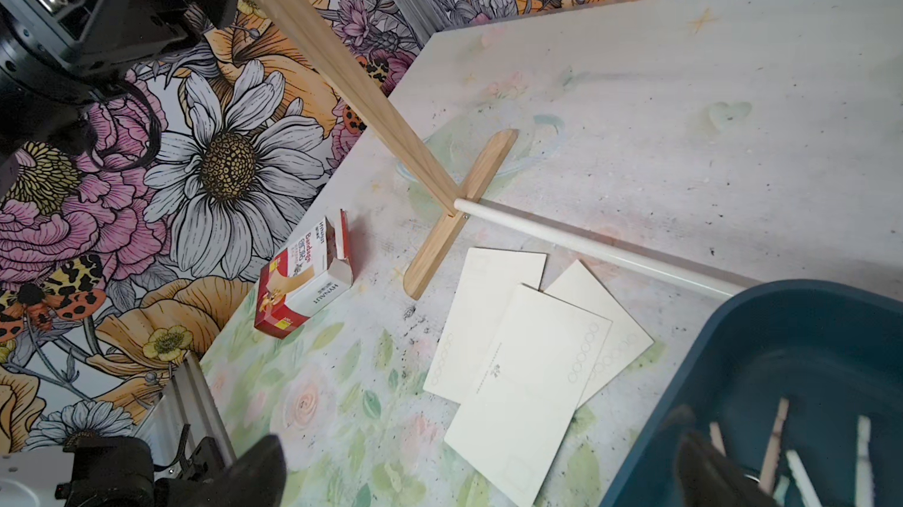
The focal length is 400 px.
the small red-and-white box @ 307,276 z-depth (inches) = 20.0
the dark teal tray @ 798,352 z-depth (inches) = 9.4
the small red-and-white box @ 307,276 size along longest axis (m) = 0.157
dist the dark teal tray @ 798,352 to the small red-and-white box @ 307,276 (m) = 0.492
